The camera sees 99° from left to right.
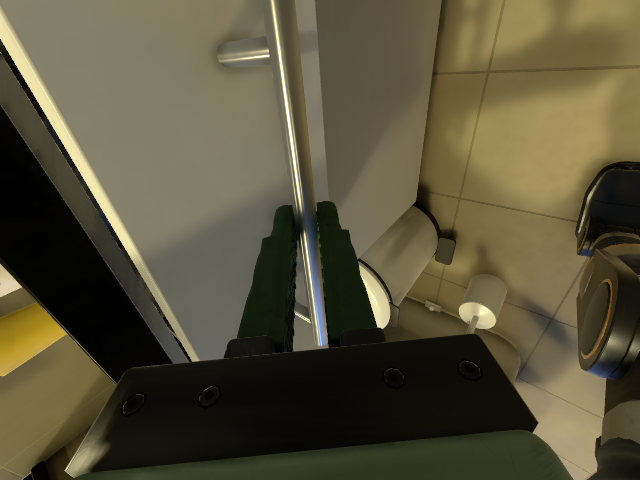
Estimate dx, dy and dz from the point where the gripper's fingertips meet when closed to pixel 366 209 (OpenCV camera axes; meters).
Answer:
(0.100, -0.045, 0.374)

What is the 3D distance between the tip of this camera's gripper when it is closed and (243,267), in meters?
0.052

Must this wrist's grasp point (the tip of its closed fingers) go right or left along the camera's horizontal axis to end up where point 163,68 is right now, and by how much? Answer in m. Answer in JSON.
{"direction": "left", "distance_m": 0.054}

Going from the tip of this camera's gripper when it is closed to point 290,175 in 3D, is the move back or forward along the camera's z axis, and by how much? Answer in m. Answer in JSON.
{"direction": "back", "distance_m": 0.038}

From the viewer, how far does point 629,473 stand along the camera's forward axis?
0.194 m

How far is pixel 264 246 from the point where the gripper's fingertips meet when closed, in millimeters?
50

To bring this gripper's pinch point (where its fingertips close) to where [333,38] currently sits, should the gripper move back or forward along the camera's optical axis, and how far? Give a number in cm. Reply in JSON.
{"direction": "forward", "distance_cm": 16.6}

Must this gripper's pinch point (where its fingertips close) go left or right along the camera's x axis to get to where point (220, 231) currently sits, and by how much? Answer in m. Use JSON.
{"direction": "left", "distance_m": 0.047}

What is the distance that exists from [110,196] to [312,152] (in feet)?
0.406

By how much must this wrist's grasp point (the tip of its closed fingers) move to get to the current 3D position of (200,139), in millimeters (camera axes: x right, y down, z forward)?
(-48, -32, -39)

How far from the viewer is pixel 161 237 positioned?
5.04 inches

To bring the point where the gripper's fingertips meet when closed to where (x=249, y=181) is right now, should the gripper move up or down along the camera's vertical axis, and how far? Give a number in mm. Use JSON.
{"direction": "up", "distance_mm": 19}

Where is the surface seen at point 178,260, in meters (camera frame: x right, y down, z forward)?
(-0.071, 0.010, 0.138)

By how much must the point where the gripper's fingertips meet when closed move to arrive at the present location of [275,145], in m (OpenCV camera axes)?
(-0.019, -0.042, -0.002)

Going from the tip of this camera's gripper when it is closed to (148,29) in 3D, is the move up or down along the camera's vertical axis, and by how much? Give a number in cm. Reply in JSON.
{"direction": "up", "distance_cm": 6.3}

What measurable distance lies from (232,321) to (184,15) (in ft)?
0.525

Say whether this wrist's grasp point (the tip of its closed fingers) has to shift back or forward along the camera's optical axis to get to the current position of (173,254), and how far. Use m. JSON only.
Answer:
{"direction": "back", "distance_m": 0.032}

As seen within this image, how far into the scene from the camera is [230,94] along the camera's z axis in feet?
0.439

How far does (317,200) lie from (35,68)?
158 mm

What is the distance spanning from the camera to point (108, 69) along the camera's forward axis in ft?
0.315
